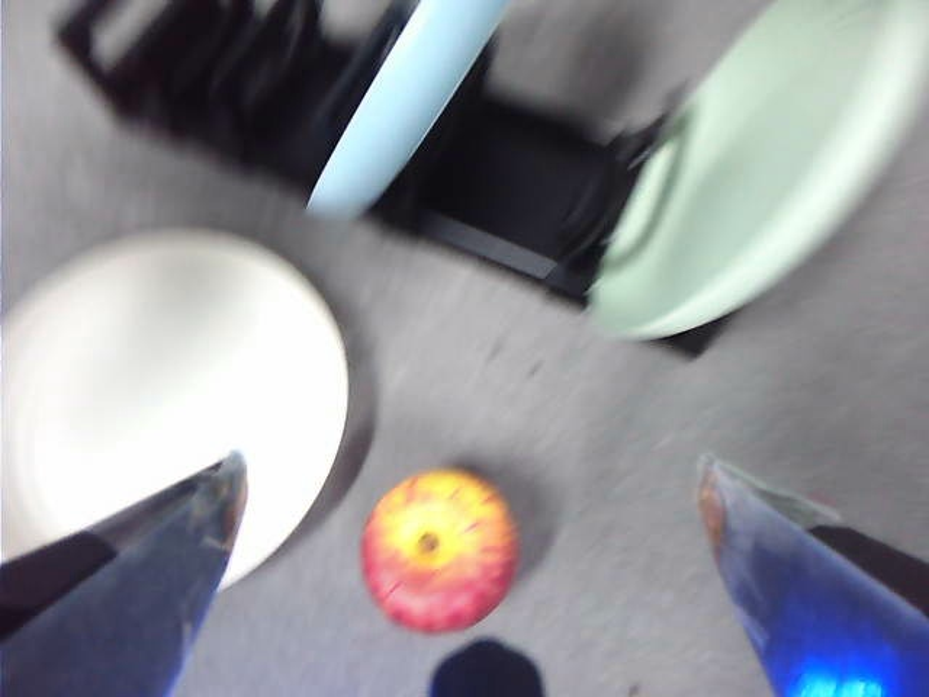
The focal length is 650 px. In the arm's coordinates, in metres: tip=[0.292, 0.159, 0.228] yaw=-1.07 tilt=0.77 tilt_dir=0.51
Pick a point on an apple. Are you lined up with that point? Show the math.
Apple: at (439, 549)
Where the gripper would land if it went straight down: (474, 550)
Gap right in the image ≈ -0.016 m
Gap up in the image ≈ 0.001 m
Image right, in the arm's axes = (cos(yaw), sin(yaw)) = (cos(-1.07), sin(-1.07)) = (0.480, -0.877)
Image up, in the arm's axes = (-sin(yaw), cos(yaw)) = (0.877, 0.480)
Move = gap right * image right + gap up * image up = -0.016 * (0.480, -0.877) + 0.001 * (0.877, 0.480) = (-0.007, 0.015) m
Goal = tip + move = (0.292, 0.159) + (-0.007, 0.015) = (0.285, 0.174) m
Distance to move = sqrt((-0.007)^2 + 0.015^2) = 0.017 m
Lined up (within 0.02 m)? 0.017 < 0.02, so yes
